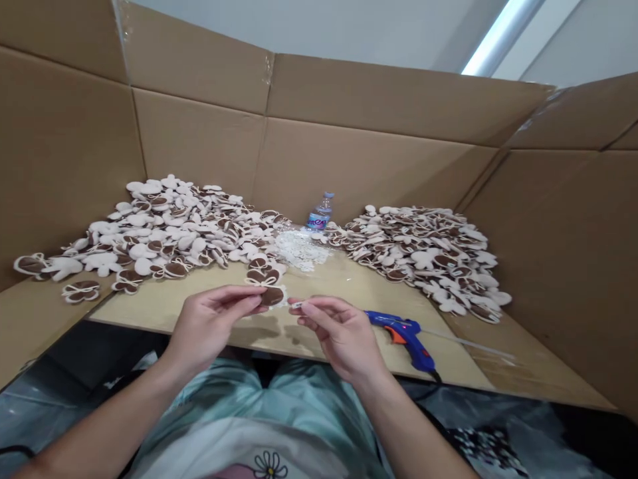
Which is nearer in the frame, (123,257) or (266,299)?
(266,299)

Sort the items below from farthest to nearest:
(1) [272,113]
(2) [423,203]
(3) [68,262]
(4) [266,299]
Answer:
(2) [423,203] → (1) [272,113] → (3) [68,262] → (4) [266,299]

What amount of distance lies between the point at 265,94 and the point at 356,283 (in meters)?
0.747

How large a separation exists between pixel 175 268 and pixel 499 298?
75.0 centimetres

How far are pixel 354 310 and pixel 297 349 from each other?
0.466 feet

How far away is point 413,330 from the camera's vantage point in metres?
0.432

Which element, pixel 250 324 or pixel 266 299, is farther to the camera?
pixel 250 324

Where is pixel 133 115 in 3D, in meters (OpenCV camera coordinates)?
(-0.464, -0.420, 0.429)

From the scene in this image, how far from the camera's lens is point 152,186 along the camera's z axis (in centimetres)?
51.6

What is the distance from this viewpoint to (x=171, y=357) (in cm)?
16.9

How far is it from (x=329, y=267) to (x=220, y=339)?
416 millimetres

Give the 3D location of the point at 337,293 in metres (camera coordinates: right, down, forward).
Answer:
(0.036, 0.163, 0.502)

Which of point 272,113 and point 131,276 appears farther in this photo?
point 272,113

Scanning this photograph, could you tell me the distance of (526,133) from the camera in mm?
674

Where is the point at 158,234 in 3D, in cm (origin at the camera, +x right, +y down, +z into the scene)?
(-40.0, -1.5, 44.7)

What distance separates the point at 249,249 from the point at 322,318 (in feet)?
1.082

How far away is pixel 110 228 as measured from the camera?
1.247ft

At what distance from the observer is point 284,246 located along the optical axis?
61.2cm

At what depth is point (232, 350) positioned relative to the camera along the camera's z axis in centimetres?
47.0

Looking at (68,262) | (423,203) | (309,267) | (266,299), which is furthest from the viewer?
(423,203)

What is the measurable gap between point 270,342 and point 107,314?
27.6 centimetres

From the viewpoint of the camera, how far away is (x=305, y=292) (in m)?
0.469

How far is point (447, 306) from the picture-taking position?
0.547 meters
